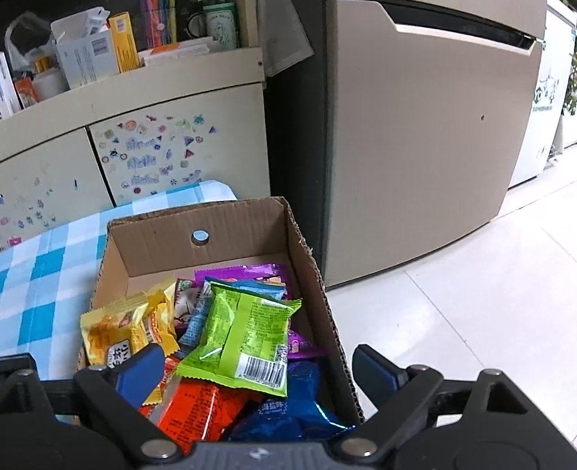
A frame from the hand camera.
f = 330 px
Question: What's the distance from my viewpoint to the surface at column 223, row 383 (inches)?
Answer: Seen from the camera, the surface at column 223, row 383 lies at a depth of 7.6 in.

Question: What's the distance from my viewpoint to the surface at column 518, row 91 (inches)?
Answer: Seen from the camera, the surface at column 518, row 91 lies at a depth of 22.9 in.

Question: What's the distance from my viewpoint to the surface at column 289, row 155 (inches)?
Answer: Seen from the camera, the surface at column 289, row 155 lies at a depth of 25.3 in.

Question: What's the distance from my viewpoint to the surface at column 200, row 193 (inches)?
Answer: Seen from the camera, the surface at column 200, row 193 lies at a depth of 19.8 in.

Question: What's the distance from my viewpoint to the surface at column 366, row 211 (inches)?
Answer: Seen from the camera, the surface at column 366, row 211 lies at a depth of 23.5 in.

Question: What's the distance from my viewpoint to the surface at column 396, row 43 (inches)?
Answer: Seen from the camera, the surface at column 396, row 43 lies at a depth of 16.2 in.

